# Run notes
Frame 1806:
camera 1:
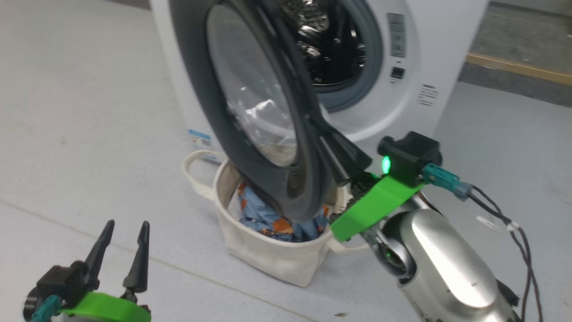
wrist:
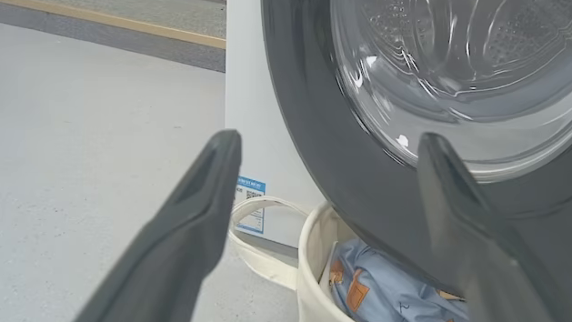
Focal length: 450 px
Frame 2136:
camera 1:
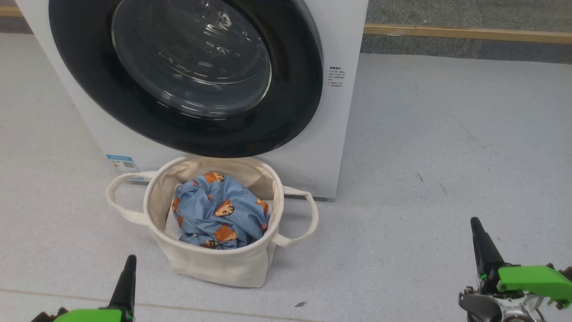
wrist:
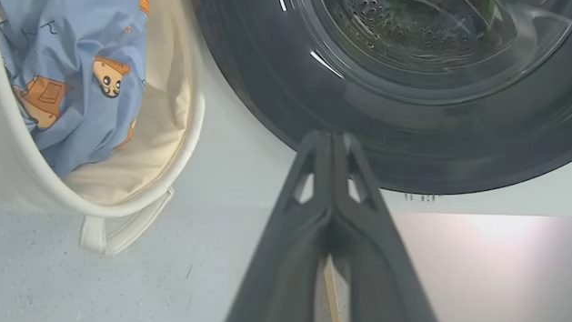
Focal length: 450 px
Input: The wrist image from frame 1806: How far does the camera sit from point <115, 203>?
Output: Around 0.918 m
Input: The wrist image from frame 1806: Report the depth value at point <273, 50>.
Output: Around 0.553 m
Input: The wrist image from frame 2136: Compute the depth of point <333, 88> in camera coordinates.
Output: Around 0.491 m
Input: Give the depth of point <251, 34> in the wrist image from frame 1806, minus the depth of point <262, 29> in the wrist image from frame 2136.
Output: 0.117 m
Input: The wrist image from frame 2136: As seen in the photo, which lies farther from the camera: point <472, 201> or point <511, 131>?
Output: Point <472, 201>
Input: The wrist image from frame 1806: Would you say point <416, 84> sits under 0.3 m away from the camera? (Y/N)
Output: N
